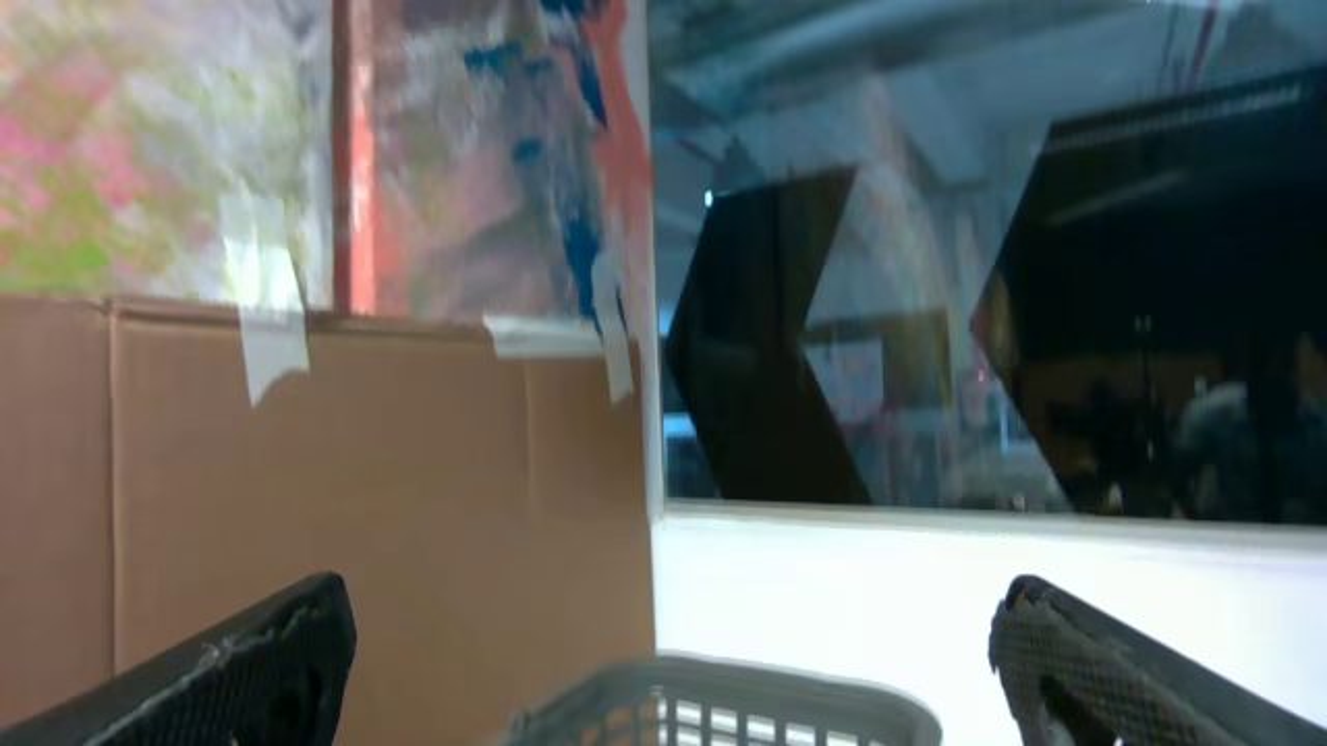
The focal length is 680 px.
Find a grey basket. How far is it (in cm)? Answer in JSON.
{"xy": [670, 701], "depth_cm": 60.0}
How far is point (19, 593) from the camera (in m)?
0.39
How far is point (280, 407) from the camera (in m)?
0.51
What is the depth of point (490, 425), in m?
0.68
